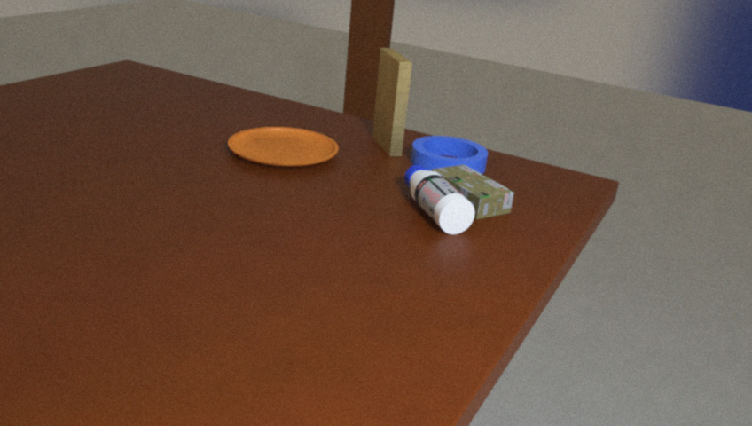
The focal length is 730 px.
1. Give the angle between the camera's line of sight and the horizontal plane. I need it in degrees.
24°
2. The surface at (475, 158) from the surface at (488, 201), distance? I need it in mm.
138 mm
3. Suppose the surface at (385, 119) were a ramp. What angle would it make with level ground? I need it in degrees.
90°
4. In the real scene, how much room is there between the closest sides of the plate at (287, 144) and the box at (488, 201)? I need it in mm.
139 mm
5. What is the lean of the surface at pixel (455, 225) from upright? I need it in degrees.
0°
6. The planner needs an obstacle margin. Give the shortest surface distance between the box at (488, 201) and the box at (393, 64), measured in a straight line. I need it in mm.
113 mm
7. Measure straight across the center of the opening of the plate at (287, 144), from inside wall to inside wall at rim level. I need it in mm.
138 mm
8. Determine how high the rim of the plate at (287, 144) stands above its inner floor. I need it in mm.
8 mm
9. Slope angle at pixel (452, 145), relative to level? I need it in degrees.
90°
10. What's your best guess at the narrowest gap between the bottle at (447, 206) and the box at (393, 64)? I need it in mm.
123 mm
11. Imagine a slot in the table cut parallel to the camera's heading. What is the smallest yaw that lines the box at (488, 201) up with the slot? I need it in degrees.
35°
